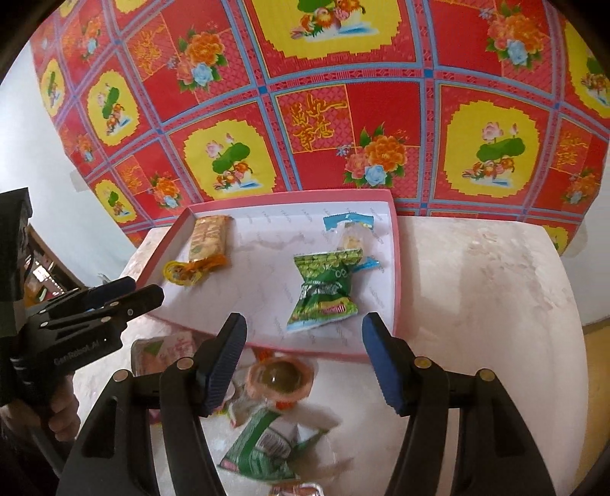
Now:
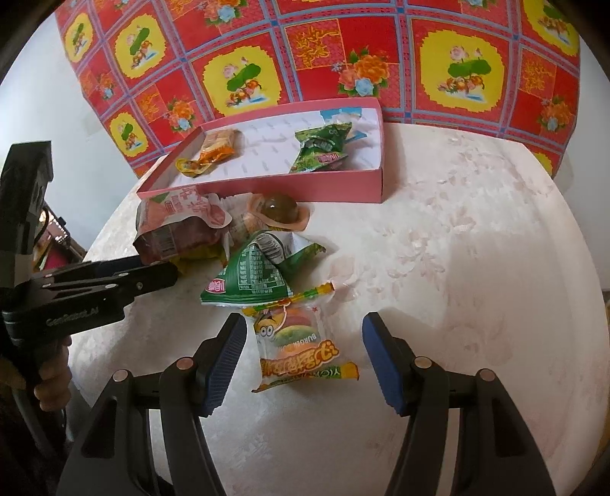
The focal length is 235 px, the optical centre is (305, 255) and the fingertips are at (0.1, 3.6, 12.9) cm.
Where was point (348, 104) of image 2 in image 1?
[356, 197]
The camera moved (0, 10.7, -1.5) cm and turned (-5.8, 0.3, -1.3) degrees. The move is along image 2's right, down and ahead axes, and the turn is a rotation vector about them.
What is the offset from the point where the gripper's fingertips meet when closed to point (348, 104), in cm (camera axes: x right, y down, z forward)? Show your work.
Same point in image 1: (356, 197)
Lens distortion: too large to triangulate
Estimated depth ≈ 25.4 cm
Right of the camera ≈ 5.6 cm
Down from the camera ≈ -19.5 cm
From the fingertips = (right, down, depth) - fingertips = (5.6, -19.5, 25.4) - (0.1, 3.6, 12.9) = (5.5, -23.1, 12.5) cm
Between the fingers? no
